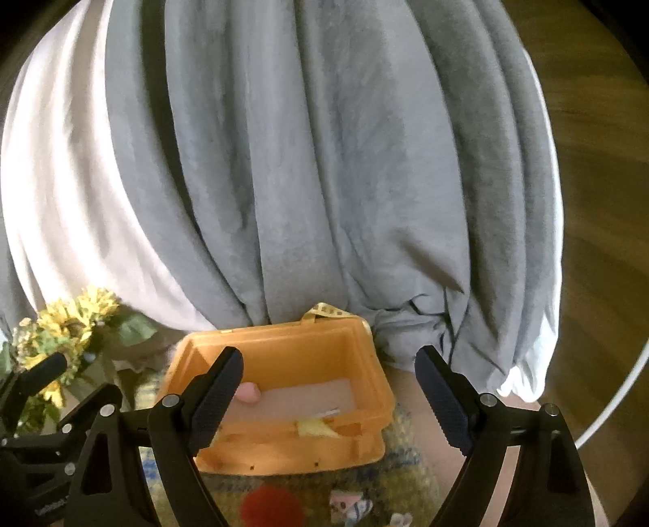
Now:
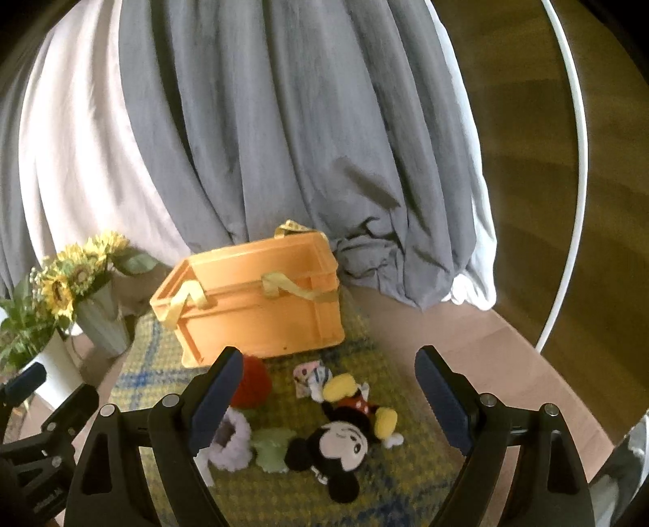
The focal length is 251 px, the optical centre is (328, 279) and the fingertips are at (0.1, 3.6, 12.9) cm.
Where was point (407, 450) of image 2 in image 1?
out of view
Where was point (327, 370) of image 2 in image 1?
[368, 502]
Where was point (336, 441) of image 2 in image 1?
out of view
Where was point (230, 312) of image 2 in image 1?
[255, 443]
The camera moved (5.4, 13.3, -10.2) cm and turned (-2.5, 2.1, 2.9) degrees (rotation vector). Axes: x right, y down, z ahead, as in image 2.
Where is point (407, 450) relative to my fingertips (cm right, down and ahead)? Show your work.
Same point in image 1: out of view, so can't triangulate
Depth ≈ 22.6 cm
Right of the camera ≈ 9.0 cm
Down from the camera ≈ 19.5 cm
Offset = (right, down, depth) - fingertips = (9.0, 19.5, 22.6) - (0.1, 3.6, 12.9) = (8.9, 15.9, 9.7) cm
Between the fingers? no
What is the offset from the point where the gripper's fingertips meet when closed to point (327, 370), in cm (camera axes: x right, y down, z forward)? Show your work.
Same point in image 1: (368, 502)
Lens distortion: too large to triangulate
Depth ≈ 32.1 cm
Right of the camera ≈ -0.2 cm
Down from the camera ≈ 12.2 cm
Offset = (right, down, depth) - fingertips = (-0.2, 12.2, 32.1) - (0.1, 3.6, 12.9) = (-0.3, 8.6, 19.2) cm
Between the fingers? no
